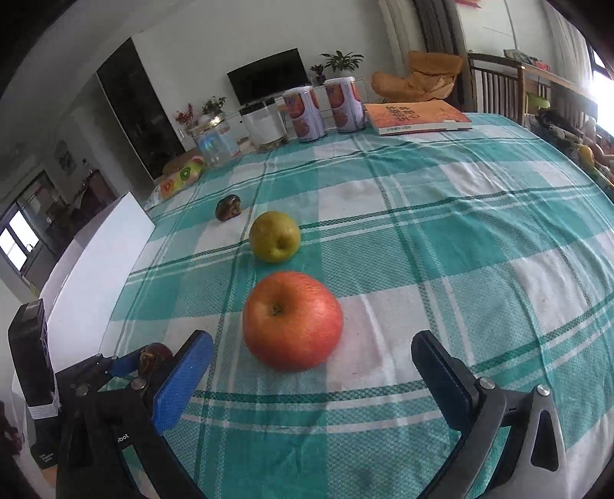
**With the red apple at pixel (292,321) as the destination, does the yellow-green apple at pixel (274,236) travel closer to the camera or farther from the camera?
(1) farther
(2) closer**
(2) closer

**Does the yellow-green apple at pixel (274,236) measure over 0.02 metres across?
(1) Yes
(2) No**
(1) Yes

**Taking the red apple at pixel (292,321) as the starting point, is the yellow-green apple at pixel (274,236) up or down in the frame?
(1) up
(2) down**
(1) up

